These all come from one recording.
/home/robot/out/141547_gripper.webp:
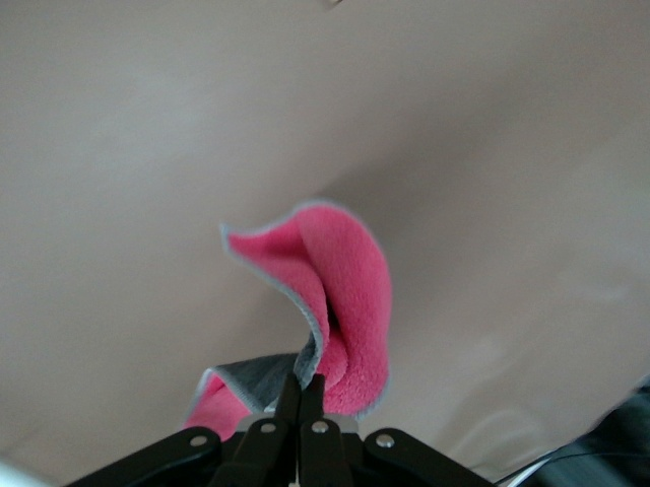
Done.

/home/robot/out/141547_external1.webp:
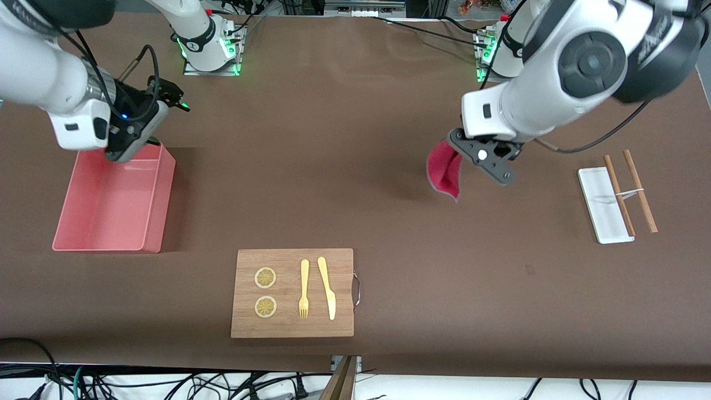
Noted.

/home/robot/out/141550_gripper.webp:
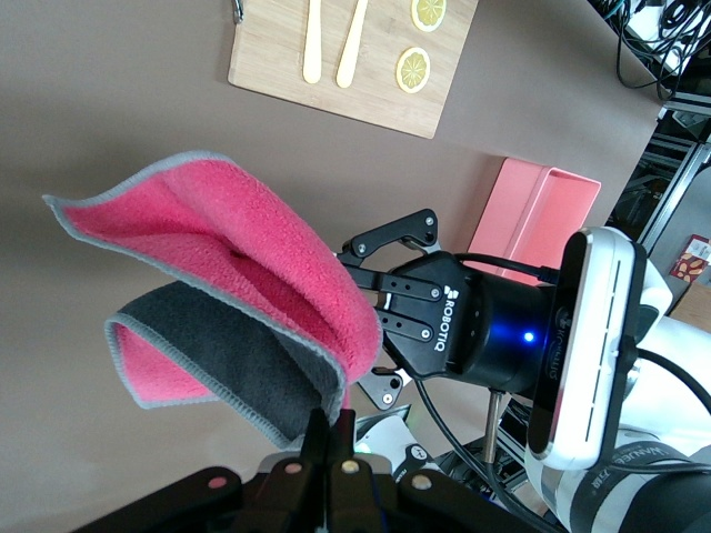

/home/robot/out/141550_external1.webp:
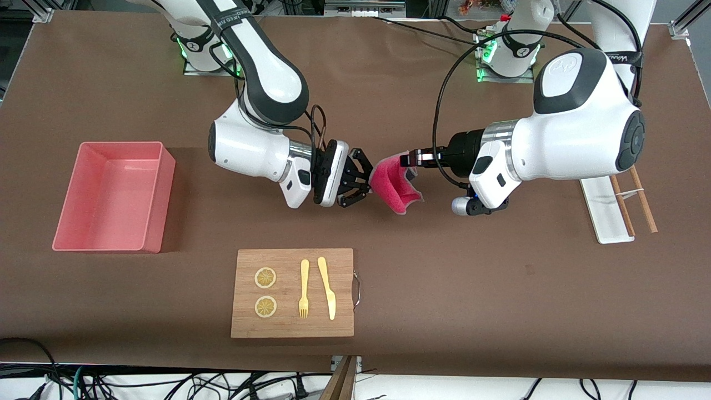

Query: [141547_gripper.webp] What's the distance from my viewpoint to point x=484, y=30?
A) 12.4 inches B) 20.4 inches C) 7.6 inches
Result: B)
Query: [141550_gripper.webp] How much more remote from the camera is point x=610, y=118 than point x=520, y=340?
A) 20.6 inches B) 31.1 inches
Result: B)
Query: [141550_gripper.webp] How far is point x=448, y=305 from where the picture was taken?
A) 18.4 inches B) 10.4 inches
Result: B)
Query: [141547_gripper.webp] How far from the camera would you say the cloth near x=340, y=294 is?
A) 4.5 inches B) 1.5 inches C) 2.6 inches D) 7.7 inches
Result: D)
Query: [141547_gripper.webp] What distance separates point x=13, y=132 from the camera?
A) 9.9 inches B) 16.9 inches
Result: B)
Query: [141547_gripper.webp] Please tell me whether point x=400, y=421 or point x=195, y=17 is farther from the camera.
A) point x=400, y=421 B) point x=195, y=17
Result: A)
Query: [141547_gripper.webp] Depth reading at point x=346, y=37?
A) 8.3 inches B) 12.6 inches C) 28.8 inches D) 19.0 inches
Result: D)
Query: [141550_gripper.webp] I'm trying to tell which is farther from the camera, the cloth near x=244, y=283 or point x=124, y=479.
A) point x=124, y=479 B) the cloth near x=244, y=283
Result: A)
